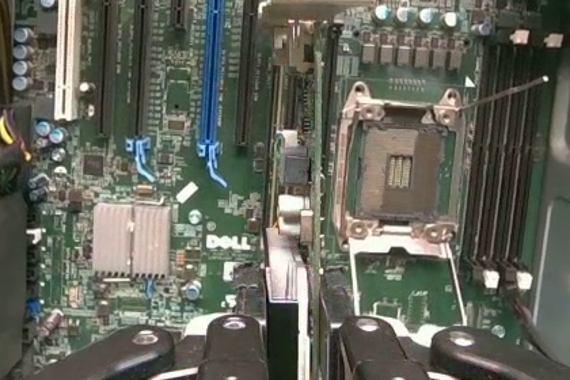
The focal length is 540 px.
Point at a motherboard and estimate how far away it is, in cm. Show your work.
Location: (373, 135)
Edges: (35, 134), (548, 121)
Span in the image = √((548 − 35)² + (134 − 121)²) = 513 px
Physical span ≈ 30.6 cm
Depth = focal length × physical span ÷ span in the image = 540 × 30.6 ÷ 513 = 32.2 cm
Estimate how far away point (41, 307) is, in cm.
32.1
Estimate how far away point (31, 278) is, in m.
0.315
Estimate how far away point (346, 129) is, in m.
0.318
